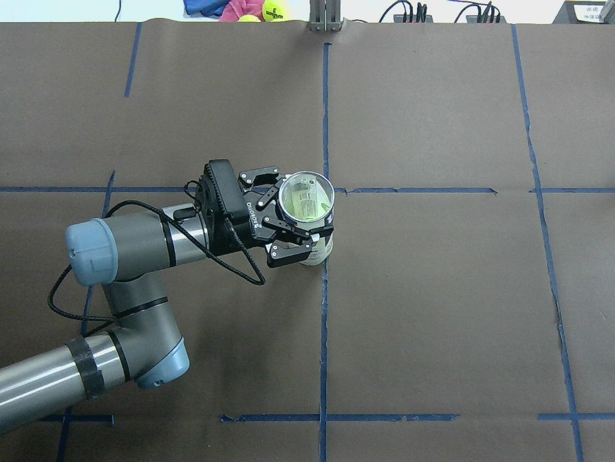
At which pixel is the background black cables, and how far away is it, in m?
(421, 15), 1.106 m
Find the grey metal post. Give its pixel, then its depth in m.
(325, 15), 0.991 m
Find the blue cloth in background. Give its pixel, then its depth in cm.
(192, 8), 117.6 cm
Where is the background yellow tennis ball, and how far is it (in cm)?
(272, 10), 112.2 cm
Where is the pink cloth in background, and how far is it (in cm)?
(236, 9), 115.9 cm
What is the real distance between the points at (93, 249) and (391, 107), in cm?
63.9
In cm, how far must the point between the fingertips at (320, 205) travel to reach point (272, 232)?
9.2
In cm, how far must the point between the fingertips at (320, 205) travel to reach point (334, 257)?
17.2
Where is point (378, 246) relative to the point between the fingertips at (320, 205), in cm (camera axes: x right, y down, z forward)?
9.8, 5.9, 15.8
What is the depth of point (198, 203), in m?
0.584
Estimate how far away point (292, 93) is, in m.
0.977
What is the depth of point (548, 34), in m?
1.031
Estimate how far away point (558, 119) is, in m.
0.956
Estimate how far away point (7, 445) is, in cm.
73.6
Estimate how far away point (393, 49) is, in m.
1.022
